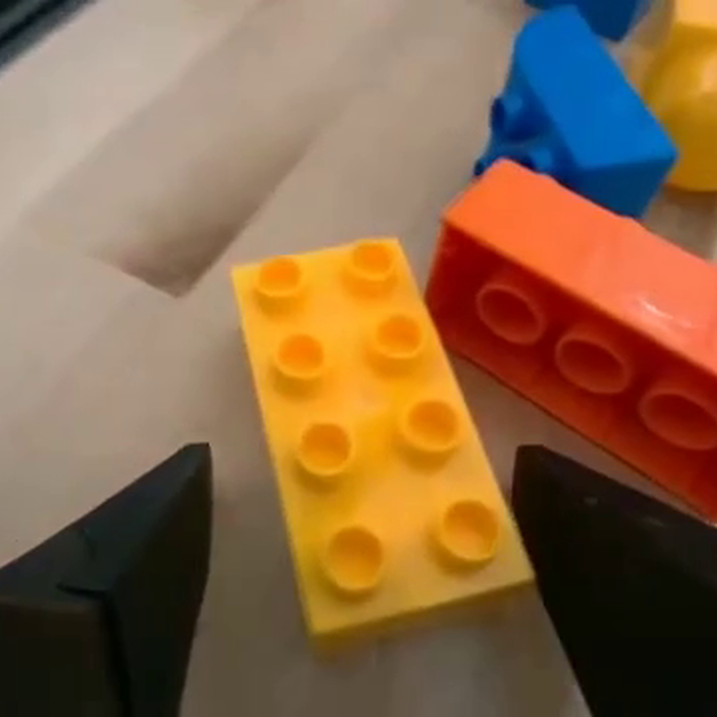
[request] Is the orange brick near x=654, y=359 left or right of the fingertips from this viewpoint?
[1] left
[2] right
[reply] 2
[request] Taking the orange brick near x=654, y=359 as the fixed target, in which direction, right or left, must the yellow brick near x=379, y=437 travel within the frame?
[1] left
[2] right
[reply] 2
